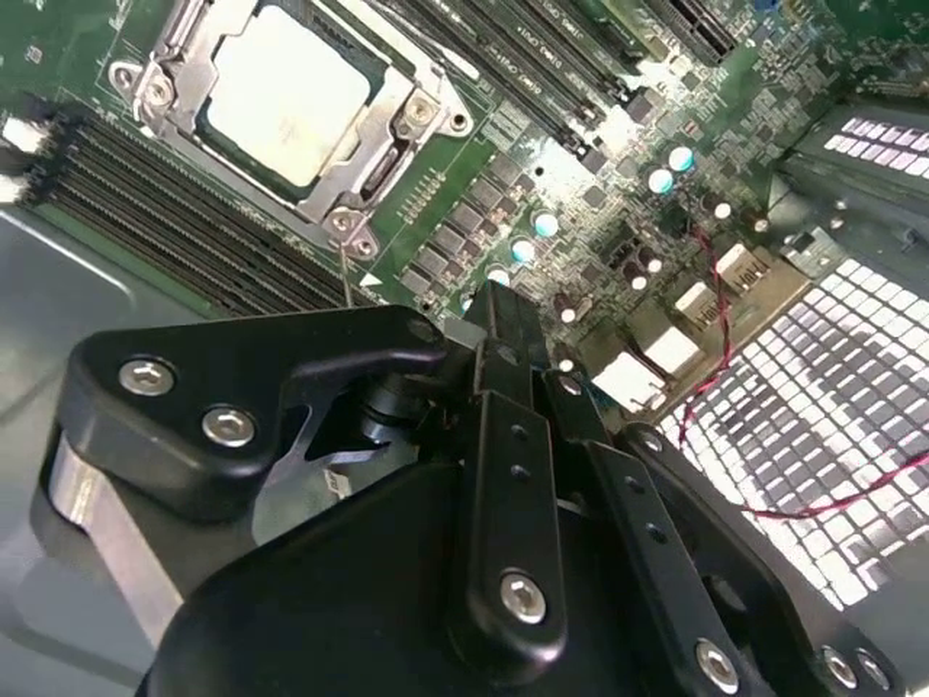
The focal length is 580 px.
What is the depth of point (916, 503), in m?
0.126
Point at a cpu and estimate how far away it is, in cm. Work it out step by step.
Location: (283, 95)
Edges: (241, 148), (321, 40)
Apparent size = sqrt((321 - 241)**2 + (148 - 40)**2) = 134 px
Actual size ~ 4.4 cm
Distance = focal length * actual size / apparent size = 580 * 4.4 / 134 = 19.0 cm
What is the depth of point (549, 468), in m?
0.088
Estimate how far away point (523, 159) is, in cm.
20.1
